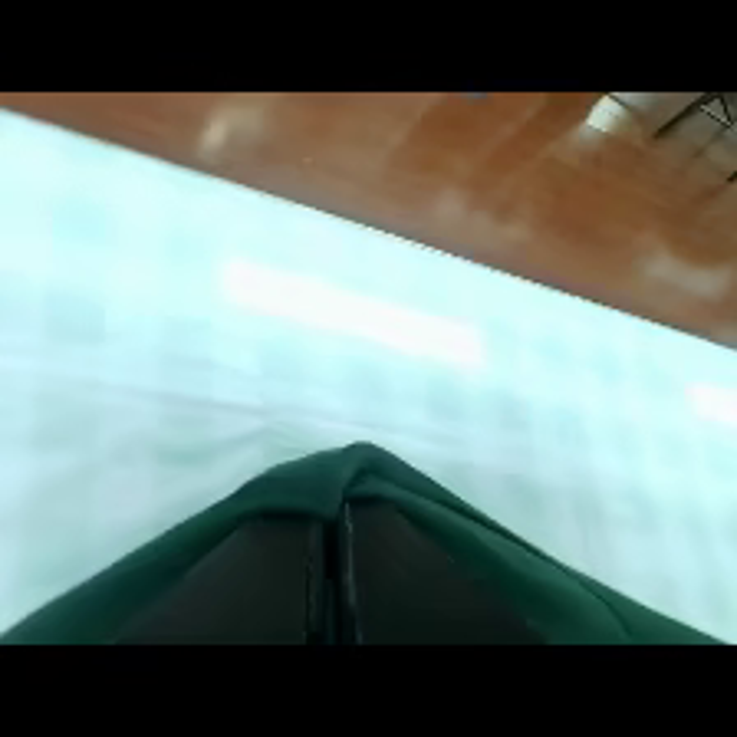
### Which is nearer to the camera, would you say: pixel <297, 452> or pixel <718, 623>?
pixel <297, 452>

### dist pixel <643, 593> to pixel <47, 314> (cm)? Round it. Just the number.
55

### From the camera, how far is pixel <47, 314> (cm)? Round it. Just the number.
52

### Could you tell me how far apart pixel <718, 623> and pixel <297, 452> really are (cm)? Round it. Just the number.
45

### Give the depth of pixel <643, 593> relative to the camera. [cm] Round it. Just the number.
70

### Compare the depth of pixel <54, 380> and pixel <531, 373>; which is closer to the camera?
pixel <54, 380>

